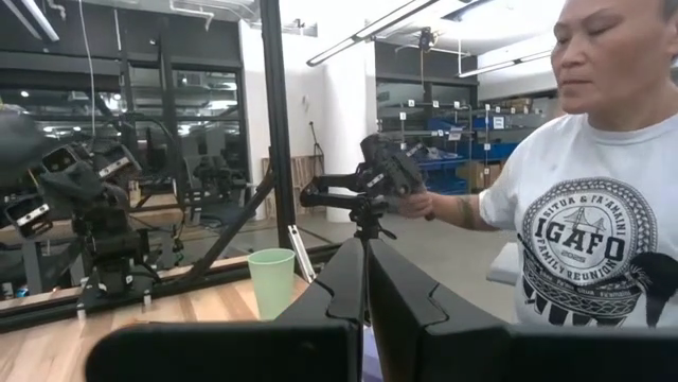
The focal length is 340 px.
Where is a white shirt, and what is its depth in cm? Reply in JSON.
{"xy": [583, 194], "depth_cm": 52.0}
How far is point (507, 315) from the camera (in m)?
2.140
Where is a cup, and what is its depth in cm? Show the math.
Pixel: (279, 280)
Endpoints: (253, 284), (292, 284)
Size in pixels = 292 − 253 = 39 px
Actual size ≈ 6.4 cm
Distance from the camera = focal length × actual size / size in pixels = 340 × 6.4 / 39 = 55.8 cm
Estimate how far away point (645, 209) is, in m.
0.461
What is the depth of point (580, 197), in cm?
52.2
